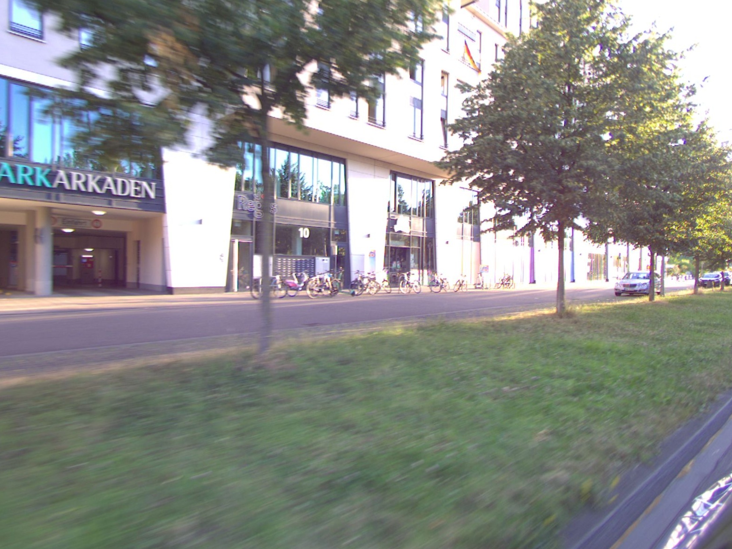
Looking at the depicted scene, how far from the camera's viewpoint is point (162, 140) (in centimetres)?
437

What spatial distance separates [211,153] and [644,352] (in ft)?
22.0

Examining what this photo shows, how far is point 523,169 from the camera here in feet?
38.0

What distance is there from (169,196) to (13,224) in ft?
24.8

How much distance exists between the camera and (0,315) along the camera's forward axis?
35.0 ft

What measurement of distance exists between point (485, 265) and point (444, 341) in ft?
77.8

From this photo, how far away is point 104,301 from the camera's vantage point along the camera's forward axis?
561 inches

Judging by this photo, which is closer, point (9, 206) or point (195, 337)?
point (195, 337)

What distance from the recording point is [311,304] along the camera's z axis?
51.7ft

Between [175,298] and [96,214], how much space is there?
7468 mm

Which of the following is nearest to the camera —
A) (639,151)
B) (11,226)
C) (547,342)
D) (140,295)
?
(547,342)

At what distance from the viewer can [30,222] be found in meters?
17.5

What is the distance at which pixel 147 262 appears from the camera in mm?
20556

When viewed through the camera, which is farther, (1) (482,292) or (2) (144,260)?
(1) (482,292)

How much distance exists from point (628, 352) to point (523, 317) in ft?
14.7

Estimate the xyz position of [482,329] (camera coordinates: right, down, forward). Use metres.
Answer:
(2.43, 1.11, 9.95)

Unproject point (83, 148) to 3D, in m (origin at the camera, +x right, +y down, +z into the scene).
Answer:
(-2.79, -1.19, 4.41)

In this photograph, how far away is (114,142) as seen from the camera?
185 inches

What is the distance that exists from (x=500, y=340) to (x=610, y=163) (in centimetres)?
565

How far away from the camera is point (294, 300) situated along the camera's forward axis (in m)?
17.4

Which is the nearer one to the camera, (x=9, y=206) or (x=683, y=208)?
(x=9, y=206)

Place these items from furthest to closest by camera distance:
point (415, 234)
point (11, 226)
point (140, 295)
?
point (415, 234)
point (11, 226)
point (140, 295)

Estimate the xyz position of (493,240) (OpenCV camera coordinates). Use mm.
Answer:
(9929, -2599, 37046)
